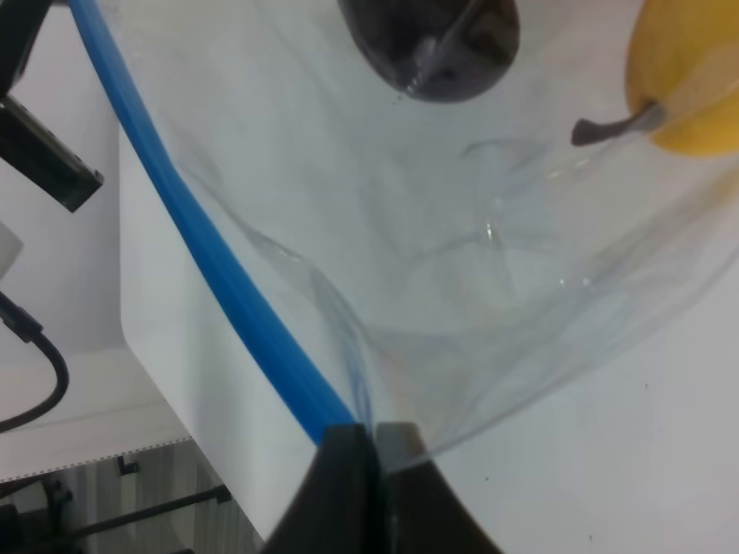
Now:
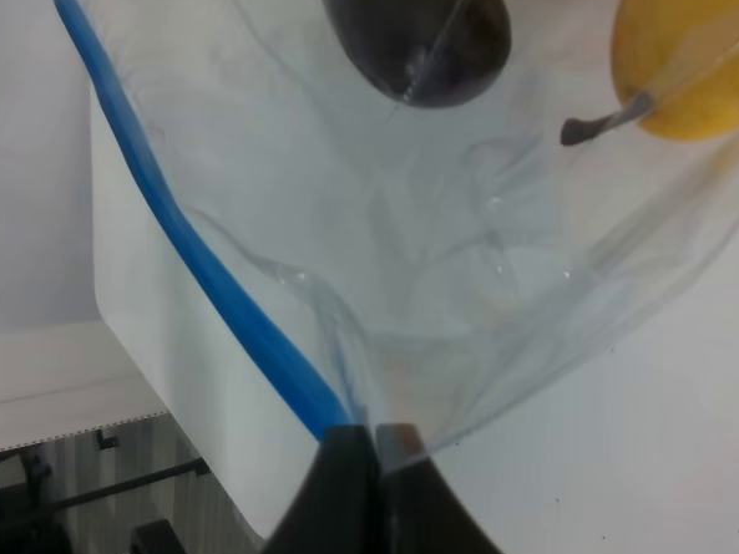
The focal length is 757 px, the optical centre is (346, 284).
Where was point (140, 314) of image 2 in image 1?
[163, 338]
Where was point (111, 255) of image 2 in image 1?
[135, 281]
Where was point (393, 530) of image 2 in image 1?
on the gripper
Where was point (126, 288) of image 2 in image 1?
[150, 313]
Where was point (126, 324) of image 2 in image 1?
[149, 348]
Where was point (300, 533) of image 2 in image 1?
on the gripper
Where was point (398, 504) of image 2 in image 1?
on the gripper
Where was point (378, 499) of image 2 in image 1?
on the gripper
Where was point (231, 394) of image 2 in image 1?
[252, 417]
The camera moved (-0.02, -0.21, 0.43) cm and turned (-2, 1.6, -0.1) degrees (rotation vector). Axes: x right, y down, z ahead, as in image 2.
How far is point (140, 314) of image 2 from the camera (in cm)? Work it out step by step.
Match in image 1: (163, 338)
Lens distortion: small
Without the rotation = (163, 338) rotated by (2, -1.6, 0.1) degrees = (141, 311)
Parallax in y = 311 - 314 = -3 px, too small to triangulate
Depth by eye ≈ 69.7 cm
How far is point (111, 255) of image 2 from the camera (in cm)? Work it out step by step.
Match in image 1: (135, 281)
Lens distortion: small
Without the rotation = (135, 281) rotated by (2, -1.6, 0.1) degrees = (112, 254)
Parallax in x = 112 - 111 = 1 px, too small to triangulate
Depth by eye ≈ 73.8 cm
